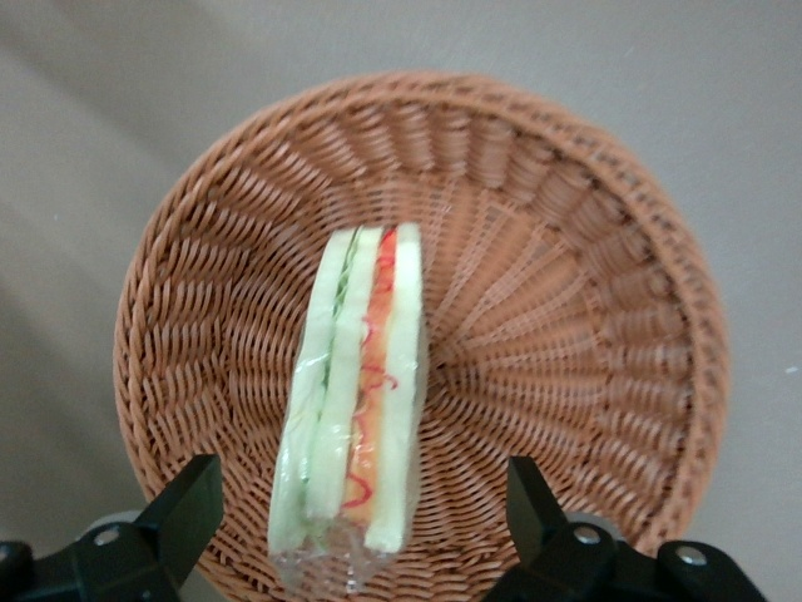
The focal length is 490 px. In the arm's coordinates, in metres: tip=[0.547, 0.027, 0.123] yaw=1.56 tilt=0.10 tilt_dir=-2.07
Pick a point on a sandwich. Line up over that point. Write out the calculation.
Sandwich: pixel (357, 390)
Going straight down, the gripper lands at: (374, 447)
Gap right in the picture ≈ -0.008 m
Gap up in the picture ≈ 0.017 m
Picture right, in the arm's axes = (cos(yaw), sin(yaw)) = (cos(1.56), sin(1.56)) = (0.011, 1.000)
Picture up, in the arm's axes = (-sin(yaw), cos(yaw)) = (-1.000, 0.011)
Move = gap right × picture right + gap up × picture up = -0.008 × (0.011, 1.000) + 0.017 × (-1.000, 0.011) = (-0.017, -0.008) m
New position = tip + move = (0.547, 0.027) + (-0.017, -0.008) = (0.530, 0.019) m
Distance to move = √((-0.017)² + (-0.008)²) = 0.019 m
Lined up before moving (within 0.02 m)? 0.019 < 0.02, so yes
